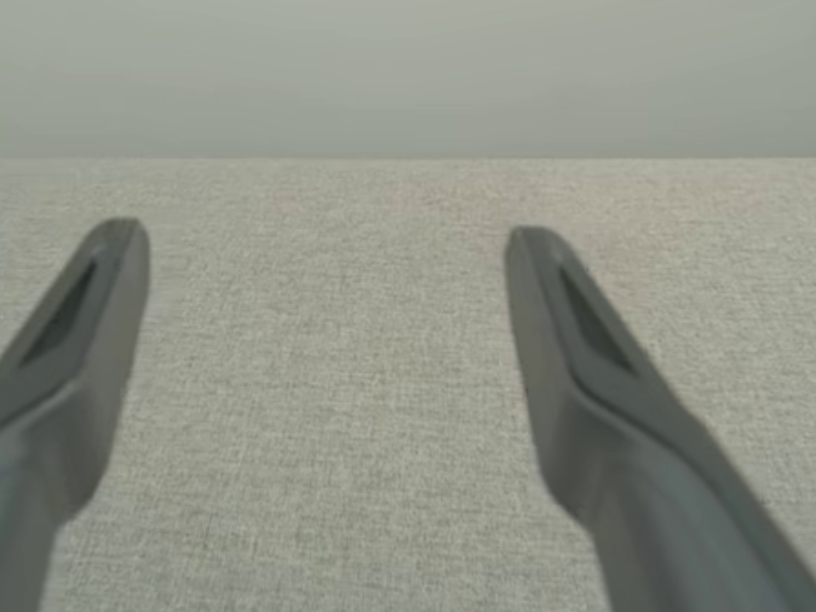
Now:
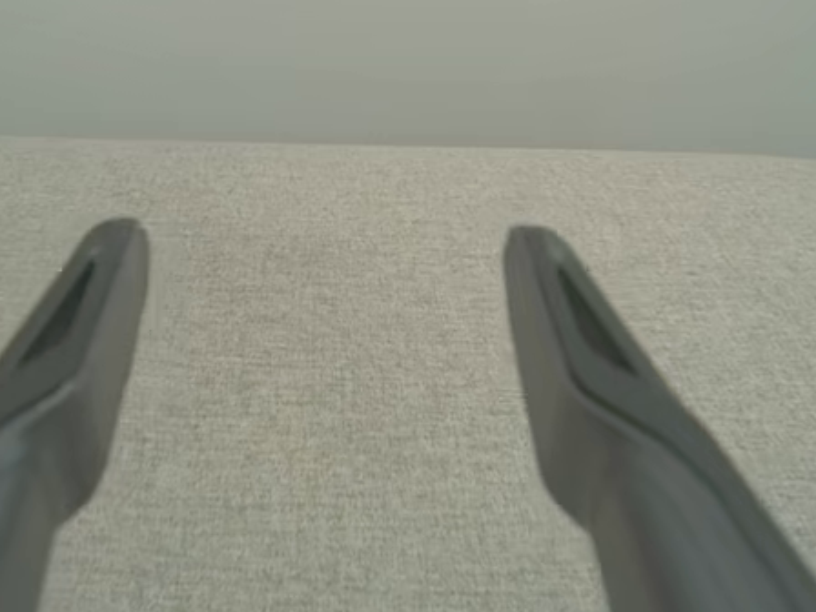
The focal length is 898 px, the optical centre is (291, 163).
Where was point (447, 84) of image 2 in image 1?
[689, 101]
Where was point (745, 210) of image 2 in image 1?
out of view
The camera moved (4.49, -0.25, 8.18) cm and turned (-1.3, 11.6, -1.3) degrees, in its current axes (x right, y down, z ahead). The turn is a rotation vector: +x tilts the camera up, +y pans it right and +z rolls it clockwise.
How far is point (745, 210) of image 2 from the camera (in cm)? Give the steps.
In image 1: out of view, so can't triangulate
Depth ≈ 35.9 cm
